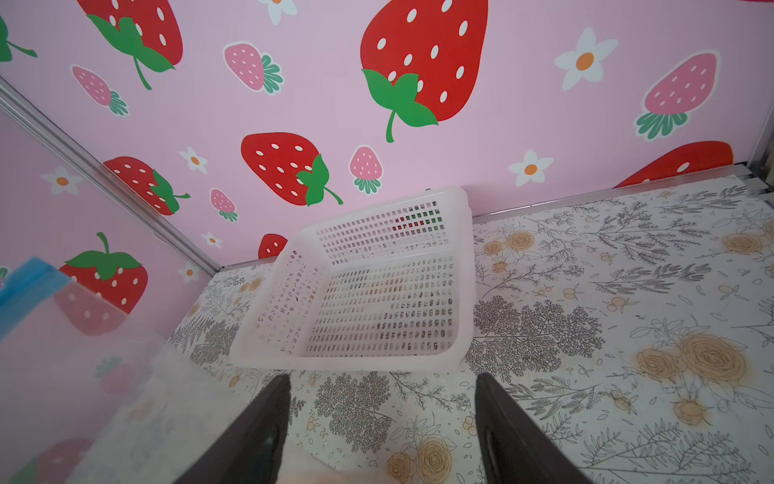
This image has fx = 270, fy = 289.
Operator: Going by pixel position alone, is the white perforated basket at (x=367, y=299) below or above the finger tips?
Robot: above
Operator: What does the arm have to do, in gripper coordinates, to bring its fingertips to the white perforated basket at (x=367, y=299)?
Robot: 0.024m to the left, 0.226m down and 0.321m forward
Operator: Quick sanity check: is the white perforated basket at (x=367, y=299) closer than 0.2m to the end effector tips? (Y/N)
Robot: N
